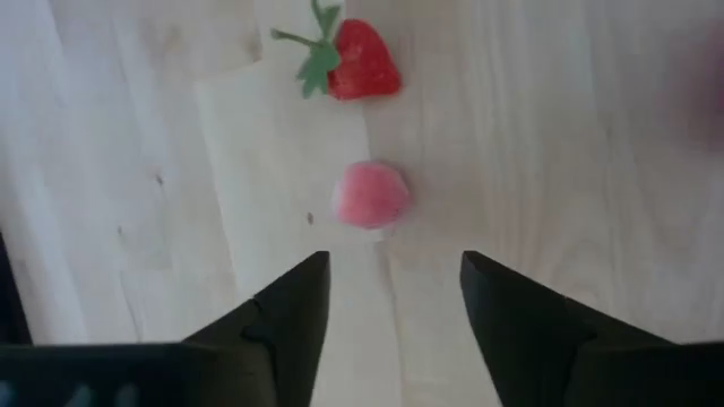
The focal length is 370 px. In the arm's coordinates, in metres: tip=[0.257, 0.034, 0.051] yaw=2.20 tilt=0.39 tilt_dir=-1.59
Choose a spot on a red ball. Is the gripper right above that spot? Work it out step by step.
Red ball: at (370, 199)
Spot straight below the gripper: (431, 232)
Offset right in the picture ≈ -0.021 m
Offset up in the picture ≈ 0.017 m
Picture right, in the arm's axes = (cos(yaw), sin(yaw)) = (cos(2.20), sin(2.20)) = (-0.589, 0.808)
Picture up, in the arm's axes = (-sin(yaw), cos(yaw)) = (-0.808, -0.589)
Move = offset right × picture right + offset up × picture up = -0.021 × (-0.589, 0.808) + 0.017 × (-0.808, -0.589) = (-0.001, -0.027) m
Goal = tip + move = (0.257, 0.034) + (-0.001, -0.027) = (0.256, 0.007) m
Distance to move = √((-0.001)² + (-0.027)²) = 0.027 m
Lined up (within 0.02 m)? 0.027 ≥ 0.02, so no
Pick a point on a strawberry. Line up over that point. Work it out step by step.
Strawberry: at (347, 69)
Spot straight below the gripper: (431, 232)
Offset right in the picture ≈ -0.029 m
Offset up in the picture ≈ 0.068 m
Picture right, in the arm's axes = (cos(yaw), sin(yaw)) = (cos(2.20), sin(2.20)) = (-0.589, 0.808)
Picture up, in the arm's axes = (-sin(yaw), cos(yaw)) = (-0.808, -0.589)
Move = offset right × picture right + offset up × picture up = -0.029 × (-0.589, 0.808) + 0.068 × (-0.808, -0.589) = (-0.038, -0.063) m
Goal = tip + move = (0.257, 0.034) + (-0.038, -0.063) = (0.219, -0.029) m
Distance to move = √((-0.038)² + (-0.063)²) = 0.074 m
Already lined up (within 0.02 m)? 0.074 ≥ 0.02, so no
